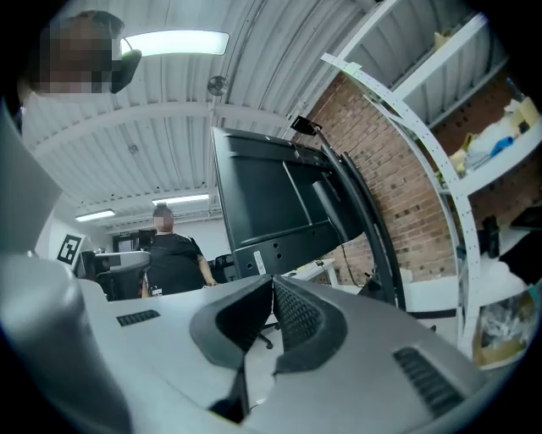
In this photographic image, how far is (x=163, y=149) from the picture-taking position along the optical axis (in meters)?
1.54

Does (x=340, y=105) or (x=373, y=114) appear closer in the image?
(x=373, y=114)

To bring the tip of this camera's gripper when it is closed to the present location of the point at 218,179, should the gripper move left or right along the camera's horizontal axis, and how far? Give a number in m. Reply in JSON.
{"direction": "left", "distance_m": 0.169}

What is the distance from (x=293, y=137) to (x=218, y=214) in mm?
3301

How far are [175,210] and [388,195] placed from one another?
4605 mm

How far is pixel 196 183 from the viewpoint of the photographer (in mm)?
2660

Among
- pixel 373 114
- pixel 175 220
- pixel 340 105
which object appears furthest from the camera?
pixel 175 220

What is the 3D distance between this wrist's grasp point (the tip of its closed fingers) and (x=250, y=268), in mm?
231

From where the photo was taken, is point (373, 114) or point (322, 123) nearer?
point (373, 114)

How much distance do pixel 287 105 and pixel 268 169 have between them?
1819 millimetres

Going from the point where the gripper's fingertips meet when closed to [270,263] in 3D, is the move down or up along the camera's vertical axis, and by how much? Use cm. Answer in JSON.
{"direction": "down", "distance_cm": 7.5}

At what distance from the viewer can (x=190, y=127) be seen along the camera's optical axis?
4.672ft

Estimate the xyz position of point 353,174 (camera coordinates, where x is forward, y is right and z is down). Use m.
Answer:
(0.673, 0.497, -0.248)

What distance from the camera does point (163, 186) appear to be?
228.4 cm

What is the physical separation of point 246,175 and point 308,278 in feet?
3.55

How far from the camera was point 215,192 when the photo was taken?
298.3 centimetres

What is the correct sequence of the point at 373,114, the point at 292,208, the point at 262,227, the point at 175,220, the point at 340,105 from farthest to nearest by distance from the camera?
the point at 175,220, the point at 340,105, the point at 373,114, the point at 292,208, the point at 262,227

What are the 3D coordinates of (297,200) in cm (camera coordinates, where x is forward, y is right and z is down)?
(49.5, 10.5, -5.9)

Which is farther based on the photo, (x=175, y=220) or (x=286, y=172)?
(x=175, y=220)

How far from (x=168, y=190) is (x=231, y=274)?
2444 mm

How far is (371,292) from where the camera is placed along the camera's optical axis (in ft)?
1.92

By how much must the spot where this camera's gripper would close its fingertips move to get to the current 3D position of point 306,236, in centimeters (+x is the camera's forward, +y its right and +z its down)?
(31.0, 12.5, 1.9)

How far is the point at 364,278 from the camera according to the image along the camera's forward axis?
1.12m

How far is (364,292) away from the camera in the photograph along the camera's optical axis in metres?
0.64

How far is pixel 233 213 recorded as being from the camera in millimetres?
374

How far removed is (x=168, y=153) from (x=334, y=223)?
8.190 ft

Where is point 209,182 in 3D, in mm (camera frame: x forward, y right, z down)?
(2728, -1412, -753)
